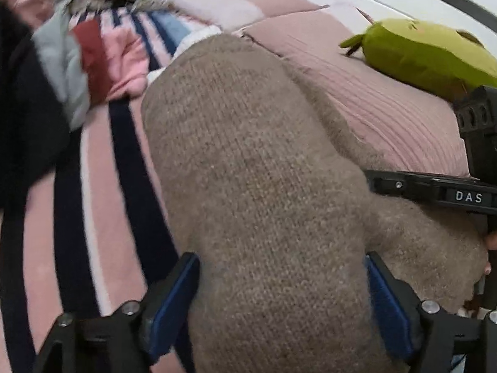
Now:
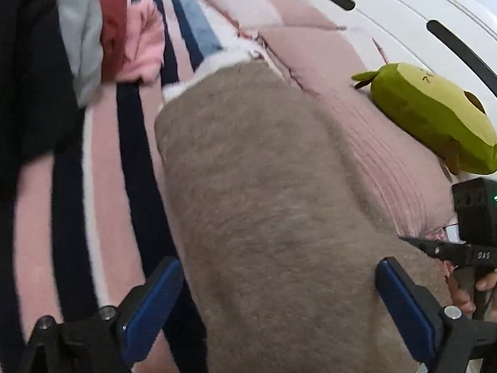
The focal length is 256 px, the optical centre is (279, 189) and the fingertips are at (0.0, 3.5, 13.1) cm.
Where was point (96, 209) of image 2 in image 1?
[93, 210]
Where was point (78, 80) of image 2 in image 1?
[67, 106]
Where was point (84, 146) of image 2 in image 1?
[82, 160]
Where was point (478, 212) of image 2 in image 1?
[485, 136]
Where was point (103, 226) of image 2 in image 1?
[101, 224]
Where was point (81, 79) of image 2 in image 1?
[70, 105]
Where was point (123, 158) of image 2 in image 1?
[118, 163]
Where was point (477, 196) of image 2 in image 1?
[481, 113]
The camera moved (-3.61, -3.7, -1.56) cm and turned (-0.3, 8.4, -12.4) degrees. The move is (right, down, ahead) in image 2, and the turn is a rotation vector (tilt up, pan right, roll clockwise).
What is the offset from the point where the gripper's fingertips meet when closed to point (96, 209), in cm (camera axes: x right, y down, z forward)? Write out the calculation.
Match in image 1: (93, 210)
Lens distortion: too large to triangulate
Depth ≈ 17.0 cm
Right of the camera ≈ -15.1 cm
Down from the camera ≈ 1.6 cm
From the fingertips = (right, down, depth) − fingertips = (-15.1, 1.6, 17.0) − (0.0, 3.5, 13.1) = (-15.1, -1.9, 3.9) cm
Between the fingers? no
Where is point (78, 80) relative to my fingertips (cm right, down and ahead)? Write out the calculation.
Match in image 1: (67, 106)
Lens distortion: too large to triangulate
Depth ≈ 18.9 cm
Right of the camera ≈ -21.4 cm
Down from the camera ≈ -11.5 cm
From the fingertips = (right, down, depth) − fingertips = (-21.4, -11.5, 18.9) − (0.0, 3.5, 13.1) = (-21.4, -15.0, 5.8) cm
Between the fingers? no
